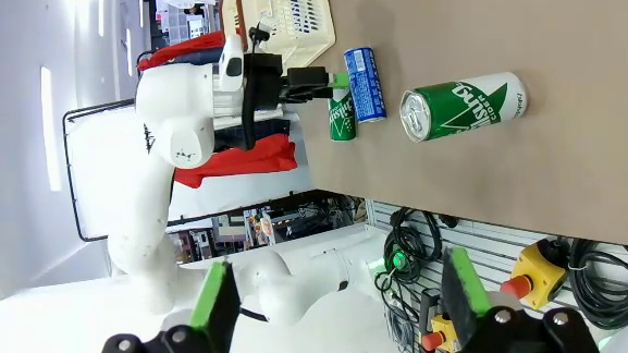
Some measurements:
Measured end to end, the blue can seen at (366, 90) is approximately 5.2 inches.
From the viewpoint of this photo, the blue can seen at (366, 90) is 26.7 inches away.
